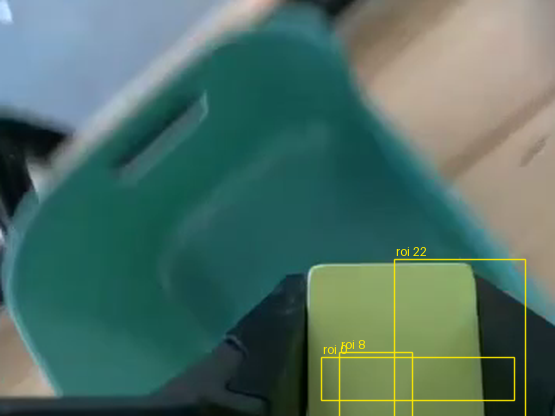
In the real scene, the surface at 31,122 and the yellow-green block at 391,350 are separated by 254 mm, point to point.
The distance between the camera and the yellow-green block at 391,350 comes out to 82 mm.
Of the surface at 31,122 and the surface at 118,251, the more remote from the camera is the surface at 31,122.
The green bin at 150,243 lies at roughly 240 mm from the camera.
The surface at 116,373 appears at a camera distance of 200 mm.
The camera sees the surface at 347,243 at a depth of 226 mm.
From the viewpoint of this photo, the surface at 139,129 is 183 mm away.
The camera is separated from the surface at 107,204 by 204 mm.
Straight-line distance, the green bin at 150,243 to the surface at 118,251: 19 mm.
